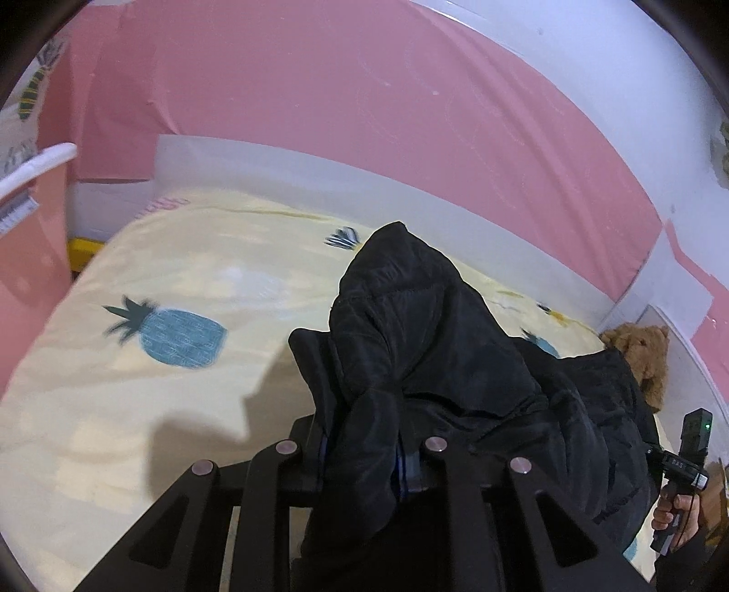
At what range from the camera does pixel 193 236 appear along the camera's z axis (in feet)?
1.320

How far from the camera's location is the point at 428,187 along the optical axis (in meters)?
0.597

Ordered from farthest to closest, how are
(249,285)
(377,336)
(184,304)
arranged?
(249,285), (184,304), (377,336)

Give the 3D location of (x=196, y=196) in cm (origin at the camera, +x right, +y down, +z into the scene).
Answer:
(-37.5, -27.6, 51.0)

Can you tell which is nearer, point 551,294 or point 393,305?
point 393,305

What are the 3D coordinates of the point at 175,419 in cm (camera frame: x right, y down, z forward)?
(-17.6, 9.6, 20.9)

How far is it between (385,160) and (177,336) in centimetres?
53.7

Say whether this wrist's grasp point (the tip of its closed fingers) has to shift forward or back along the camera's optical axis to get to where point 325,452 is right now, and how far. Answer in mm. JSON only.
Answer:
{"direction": "back", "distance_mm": 52}

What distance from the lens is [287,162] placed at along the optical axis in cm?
53.9

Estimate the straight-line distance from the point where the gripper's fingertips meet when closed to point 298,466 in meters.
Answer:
0.062

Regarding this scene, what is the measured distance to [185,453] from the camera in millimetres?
192

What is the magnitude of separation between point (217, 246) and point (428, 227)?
492 mm

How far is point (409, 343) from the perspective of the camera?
0.138 m

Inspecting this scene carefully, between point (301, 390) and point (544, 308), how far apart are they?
0.878m

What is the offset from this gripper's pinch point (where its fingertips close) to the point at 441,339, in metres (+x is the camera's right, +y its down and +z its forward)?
(0.042, -0.023, 0.013)

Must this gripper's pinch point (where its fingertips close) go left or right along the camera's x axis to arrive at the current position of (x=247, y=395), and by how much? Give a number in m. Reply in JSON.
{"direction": "left", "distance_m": 0.119}

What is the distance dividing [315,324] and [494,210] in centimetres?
55.8

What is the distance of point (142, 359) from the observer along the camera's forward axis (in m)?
0.230

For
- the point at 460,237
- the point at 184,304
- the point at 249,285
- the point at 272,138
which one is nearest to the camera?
the point at 184,304

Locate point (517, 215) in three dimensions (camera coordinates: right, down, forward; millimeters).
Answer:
(423, -278, 639)

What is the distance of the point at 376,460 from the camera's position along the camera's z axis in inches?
2.75

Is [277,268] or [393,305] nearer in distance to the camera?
[393,305]

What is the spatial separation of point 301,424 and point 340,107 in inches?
24.12

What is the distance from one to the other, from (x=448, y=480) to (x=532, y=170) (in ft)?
2.550

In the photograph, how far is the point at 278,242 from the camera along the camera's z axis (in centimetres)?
48.9

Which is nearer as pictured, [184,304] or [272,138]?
[184,304]

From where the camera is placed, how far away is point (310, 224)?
58.4 cm
